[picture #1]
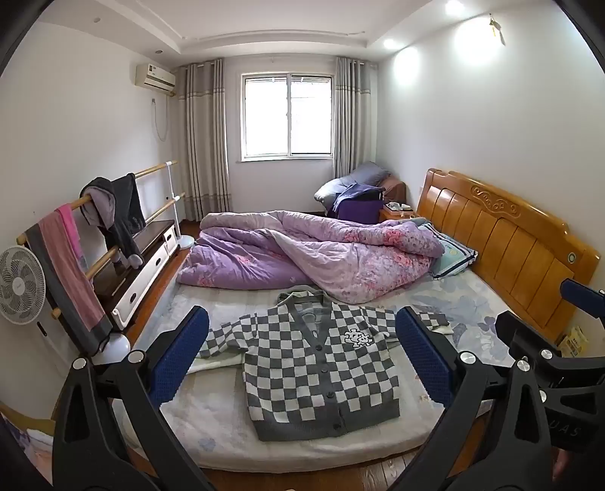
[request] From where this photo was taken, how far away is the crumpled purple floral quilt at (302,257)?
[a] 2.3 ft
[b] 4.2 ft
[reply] b
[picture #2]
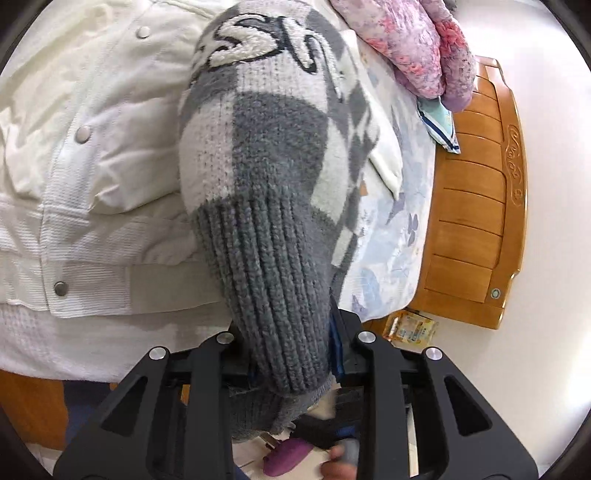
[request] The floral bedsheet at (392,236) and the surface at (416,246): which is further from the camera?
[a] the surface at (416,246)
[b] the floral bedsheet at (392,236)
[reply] a
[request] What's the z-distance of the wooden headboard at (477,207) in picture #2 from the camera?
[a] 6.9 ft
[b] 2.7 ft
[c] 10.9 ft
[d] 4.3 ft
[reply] b
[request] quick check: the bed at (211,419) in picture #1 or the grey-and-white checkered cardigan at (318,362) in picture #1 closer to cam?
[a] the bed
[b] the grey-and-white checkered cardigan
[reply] a
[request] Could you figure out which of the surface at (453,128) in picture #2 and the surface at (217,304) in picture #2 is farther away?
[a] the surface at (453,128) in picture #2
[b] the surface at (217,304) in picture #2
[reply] a
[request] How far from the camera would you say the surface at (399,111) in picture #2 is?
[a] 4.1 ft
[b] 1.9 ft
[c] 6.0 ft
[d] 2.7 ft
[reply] b
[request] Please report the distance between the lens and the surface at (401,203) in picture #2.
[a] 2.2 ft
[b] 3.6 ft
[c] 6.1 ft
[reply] a
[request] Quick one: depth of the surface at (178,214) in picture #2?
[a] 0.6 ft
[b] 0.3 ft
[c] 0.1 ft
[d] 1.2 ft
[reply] a
